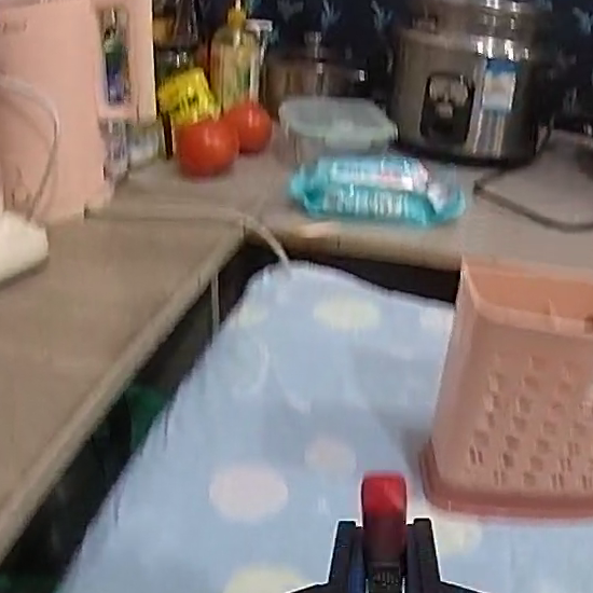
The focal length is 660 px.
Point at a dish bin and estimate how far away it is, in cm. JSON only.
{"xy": [582, 394], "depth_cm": 36.1}
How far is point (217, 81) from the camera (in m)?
0.996
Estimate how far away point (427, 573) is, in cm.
10.3
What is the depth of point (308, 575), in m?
0.356
